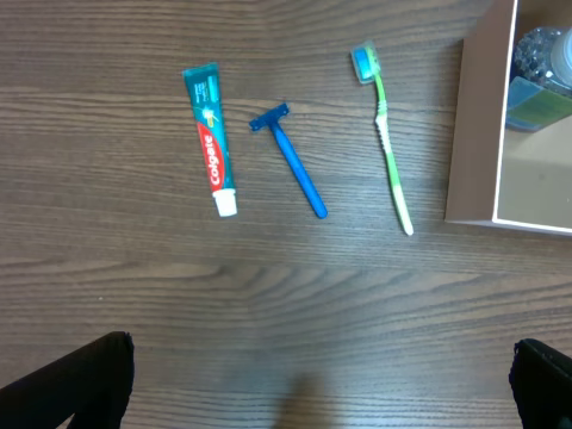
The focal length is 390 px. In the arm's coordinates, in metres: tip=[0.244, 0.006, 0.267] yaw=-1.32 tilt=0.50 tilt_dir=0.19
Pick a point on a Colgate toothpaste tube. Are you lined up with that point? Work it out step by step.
Colgate toothpaste tube: pixel (200, 78)
Spot straight below the gripper: (313, 261)
Gap right in the picture: about -0.110 m
Gap up in the picture: about 0.173 m
Picture right, in the arm's axes = (cos(yaw), sin(yaw)) = (cos(-1.32), sin(-1.32)) = (0.248, -0.969)
Picture up, in the arm's axes = (-sin(yaw), cos(yaw)) = (0.969, 0.248)
Move = gap right * picture right + gap up * picture up = -0.110 * (0.248, -0.969) + 0.173 * (0.969, 0.248) = (0.140, 0.149) m
Target = tip + move = (0.244, 0.006) + (0.140, 0.149) = (0.384, 0.155) m
Distance to move = sqrt(0.140^2 + 0.149^2) = 0.204 m
Lined up (within 0.02 m)? 0.204 >= 0.02, so no
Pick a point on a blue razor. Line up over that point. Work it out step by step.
Blue razor: pixel (269, 118)
Spot straight below the gripper: (313, 261)
Gap right in the picture: about -0.043 m
Gap up in the picture: about 0.134 m
Picture right, in the arm's axes = (cos(yaw), sin(yaw)) = (cos(-1.32), sin(-1.32)) = (0.248, -0.969)
Picture up, in the arm's axes = (-sin(yaw), cos(yaw)) = (0.969, 0.248)
Move = gap right * picture right + gap up * picture up = -0.043 * (0.248, -0.969) + 0.134 * (0.969, 0.248) = (0.119, 0.075) m
Target = tip + move = (0.244, 0.006) + (0.119, 0.075) = (0.363, 0.081) m
Distance to move = sqrt(0.119^2 + 0.075^2) = 0.141 m
Lined up already (within 0.02 m)? 0.141 >= 0.02, so no
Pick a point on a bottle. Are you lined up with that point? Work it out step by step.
Bottle: pixel (566, 75)
Spot straight below the gripper: (313, 261)
Gap right in the picture: about 0.171 m
Gap up in the picture: about 0.137 m
Picture right, in the arm's axes = (cos(yaw), sin(yaw)) = (cos(-1.32), sin(-1.32)) = (0.248, -0.969)
Picture up, in the arm's axes = (-sin(yaw), cos(yaw)) = (0.969, 0.248)
Move = gap right * picture right + gap up * picture up = 0.171 * (0.248, -0.969) + 0.137 * (0.969, 0.248) = (0.175, -0.132) m
Target = tip + move = (0.244, 0.006) + (0.175, -0.132) = (0.419, -0.126) m
Distance to move = sqrt(0.175^2 + (-0.132)^2) = 0.219 m
Lined up (within 0.02 m)? 0.219 >= 0.02, so no
